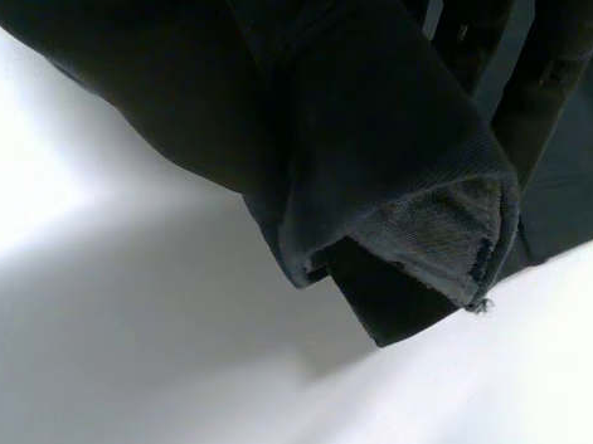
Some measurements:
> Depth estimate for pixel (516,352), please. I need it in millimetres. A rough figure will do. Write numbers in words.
two hundred seventy-three millimetres
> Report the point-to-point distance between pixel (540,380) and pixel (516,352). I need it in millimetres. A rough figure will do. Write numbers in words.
twenty-two millimetres
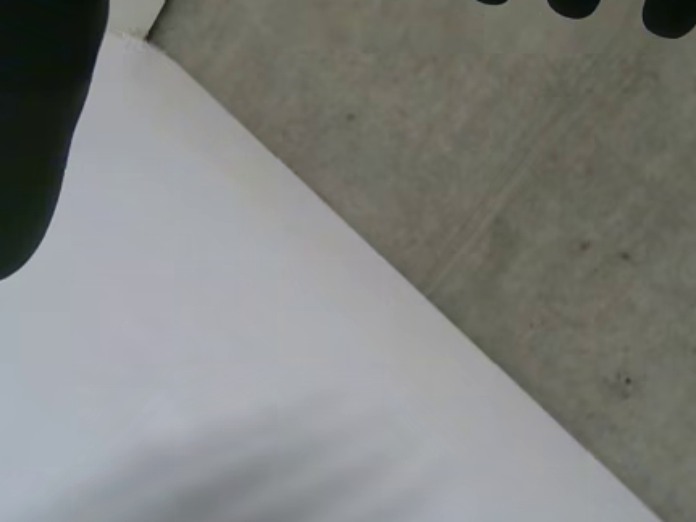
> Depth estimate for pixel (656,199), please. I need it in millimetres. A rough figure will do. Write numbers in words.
five hundred eighty-six millimetres
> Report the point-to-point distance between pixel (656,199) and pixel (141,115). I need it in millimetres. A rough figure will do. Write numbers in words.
five hundred eight millimetres
